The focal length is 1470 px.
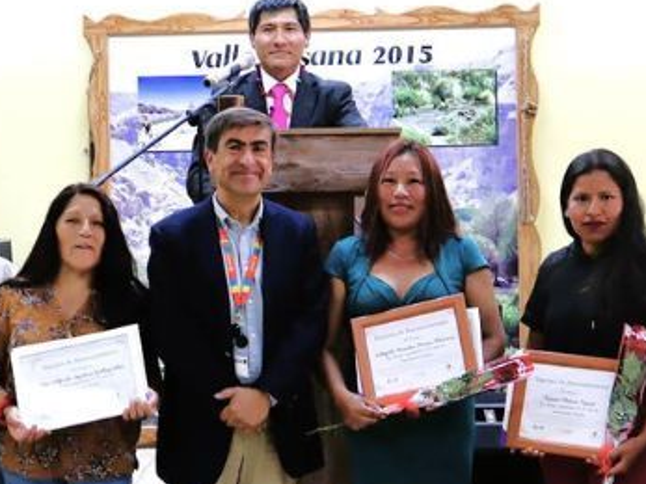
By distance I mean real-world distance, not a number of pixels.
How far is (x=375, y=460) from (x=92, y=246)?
85 cm

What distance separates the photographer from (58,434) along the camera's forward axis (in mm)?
3483

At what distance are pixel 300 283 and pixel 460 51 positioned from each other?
363 cm

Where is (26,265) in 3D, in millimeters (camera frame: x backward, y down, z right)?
(-3539, 56, -716)

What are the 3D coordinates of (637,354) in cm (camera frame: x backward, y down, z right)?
(-332, 25, 70)

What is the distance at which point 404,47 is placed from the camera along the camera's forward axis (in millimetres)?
6901

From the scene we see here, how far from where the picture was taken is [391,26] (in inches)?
271

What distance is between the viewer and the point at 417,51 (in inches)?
272

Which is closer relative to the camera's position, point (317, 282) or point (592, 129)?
point (317, 282)

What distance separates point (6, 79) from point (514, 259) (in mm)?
2562

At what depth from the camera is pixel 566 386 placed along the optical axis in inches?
132

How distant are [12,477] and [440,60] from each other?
3.90 meters

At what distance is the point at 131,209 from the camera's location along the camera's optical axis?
702 centimetres

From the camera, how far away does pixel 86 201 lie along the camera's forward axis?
11.4ft

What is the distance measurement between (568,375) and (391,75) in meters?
3.70

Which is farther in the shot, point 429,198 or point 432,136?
point 432,136

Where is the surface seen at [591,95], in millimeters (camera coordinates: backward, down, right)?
(-7058, -687, 1263)

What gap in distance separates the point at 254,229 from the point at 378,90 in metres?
3.46

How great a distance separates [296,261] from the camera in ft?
11.5

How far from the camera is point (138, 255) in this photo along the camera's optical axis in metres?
7.10

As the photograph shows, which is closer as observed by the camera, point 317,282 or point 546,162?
point 317,282
